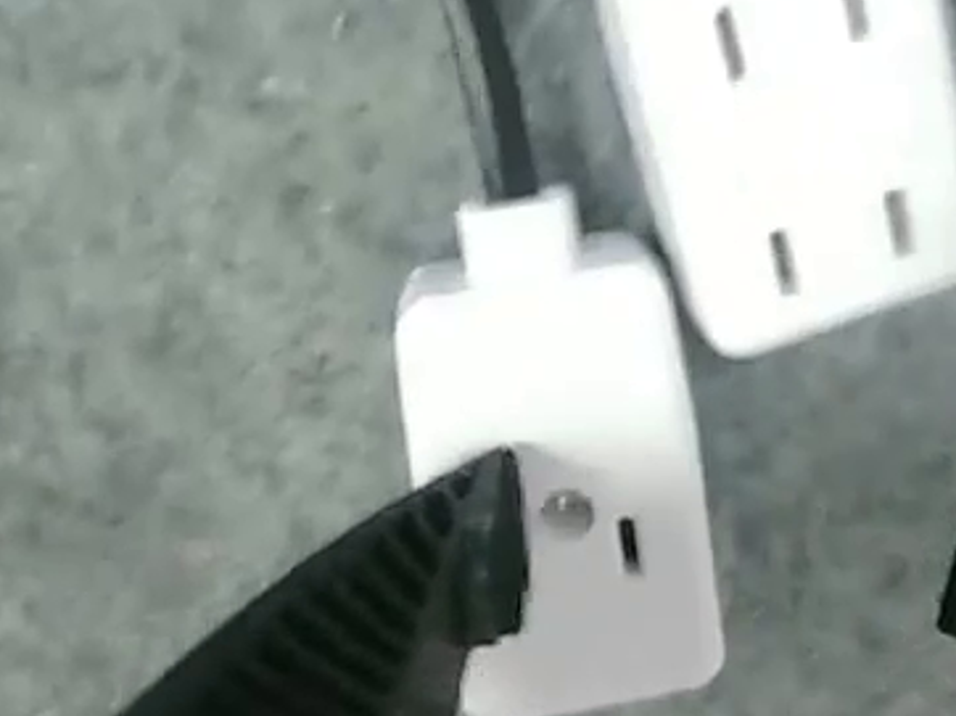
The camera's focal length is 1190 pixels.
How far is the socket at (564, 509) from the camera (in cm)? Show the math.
Real span ≈ 5.5 cm
Endpoints: (507, 205), (601, 706)
Span in pixels = √((601 - 507)² + (706 - 205)²) = 510 px
Distance from the camera = focal length × real span / span in pixels = 1190 × 5.5 / 510 = 12.8 cm
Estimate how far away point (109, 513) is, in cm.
13.8
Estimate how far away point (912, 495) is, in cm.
15.1
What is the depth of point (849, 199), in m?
0.12
